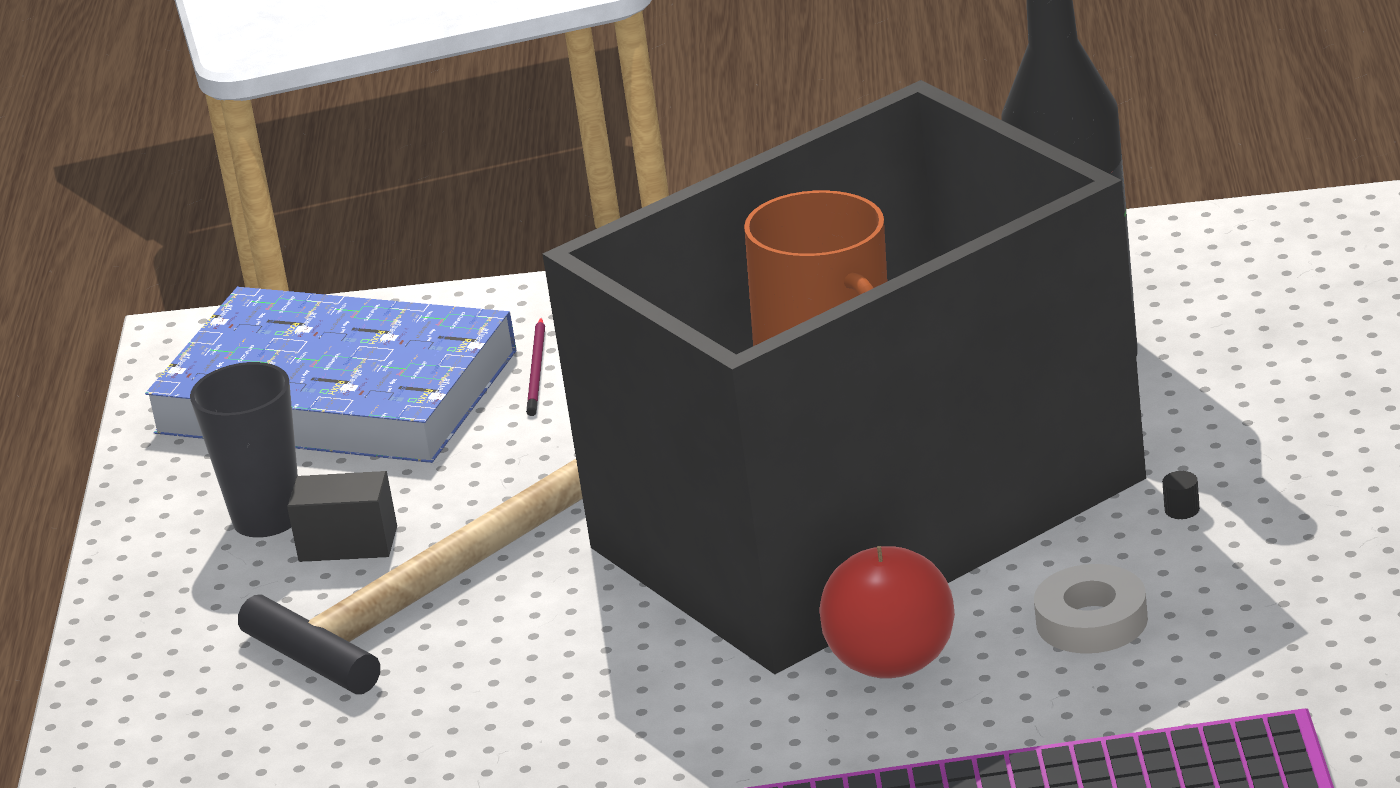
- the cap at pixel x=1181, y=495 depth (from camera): 2.7 m.
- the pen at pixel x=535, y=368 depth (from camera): 3.0 m.
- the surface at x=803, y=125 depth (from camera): 4.8 m.
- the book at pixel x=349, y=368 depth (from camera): 3.0 m.
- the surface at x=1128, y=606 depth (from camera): 2.6 m.
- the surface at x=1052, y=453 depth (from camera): 2.7 m.
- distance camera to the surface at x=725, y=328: 2.8 m.
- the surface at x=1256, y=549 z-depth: 2.7 m.
